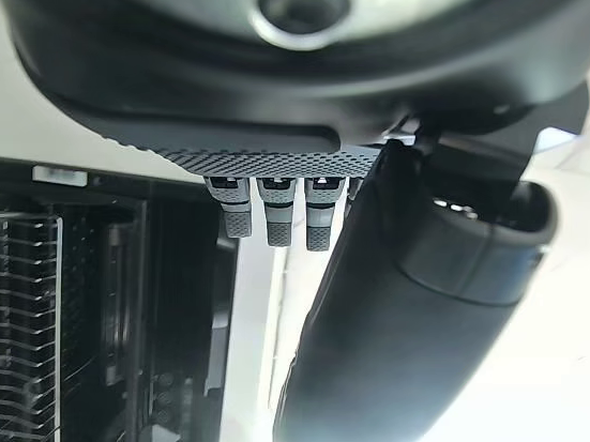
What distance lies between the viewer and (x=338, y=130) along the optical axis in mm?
61

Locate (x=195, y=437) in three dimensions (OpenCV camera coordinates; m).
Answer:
(-0.125, 0.272, 0.402)

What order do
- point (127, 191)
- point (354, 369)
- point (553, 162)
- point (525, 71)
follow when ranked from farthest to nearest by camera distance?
point (553, 162) → point (127, 191) → point (354, 369) → point (525, 71)

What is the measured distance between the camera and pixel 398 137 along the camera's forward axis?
0.203 feet

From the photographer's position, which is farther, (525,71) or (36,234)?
(36,234)

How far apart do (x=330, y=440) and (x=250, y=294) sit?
0.296 m

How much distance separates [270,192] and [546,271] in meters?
0.926

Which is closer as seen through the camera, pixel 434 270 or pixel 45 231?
pixel 434 270

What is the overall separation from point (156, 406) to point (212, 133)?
1.475 ft

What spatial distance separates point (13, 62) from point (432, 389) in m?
0.466

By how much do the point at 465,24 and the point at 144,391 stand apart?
0.475m

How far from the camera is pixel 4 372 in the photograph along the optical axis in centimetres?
39.7

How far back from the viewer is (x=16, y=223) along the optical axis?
363 mm

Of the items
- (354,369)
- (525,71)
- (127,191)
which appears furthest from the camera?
(127,191)

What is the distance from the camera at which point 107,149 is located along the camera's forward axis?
35.6 centimetres

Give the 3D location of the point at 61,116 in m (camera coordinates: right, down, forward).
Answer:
(-0.244, -0.109, 0.351)

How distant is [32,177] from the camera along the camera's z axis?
0.359 metres

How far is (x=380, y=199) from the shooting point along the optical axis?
64 millimetres

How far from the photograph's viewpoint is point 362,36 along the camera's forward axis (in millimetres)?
46

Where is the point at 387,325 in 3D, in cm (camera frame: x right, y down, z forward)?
(1.9, 2.2, 6.5)

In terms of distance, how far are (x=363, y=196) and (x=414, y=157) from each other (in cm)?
1.3

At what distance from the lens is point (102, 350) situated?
399mm

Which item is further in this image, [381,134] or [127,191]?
[127,191]
